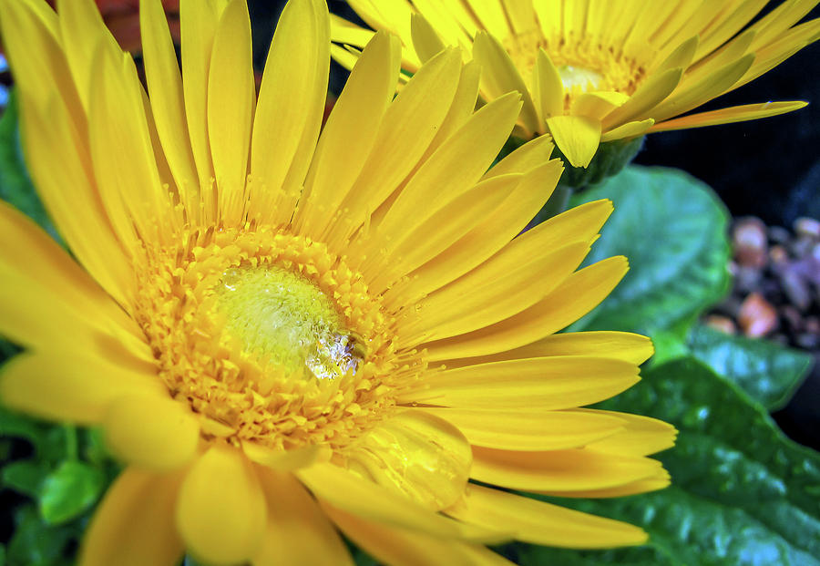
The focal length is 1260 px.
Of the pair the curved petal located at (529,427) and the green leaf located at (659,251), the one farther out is the green leaf.
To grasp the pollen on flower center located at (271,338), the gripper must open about 3.3 cm.
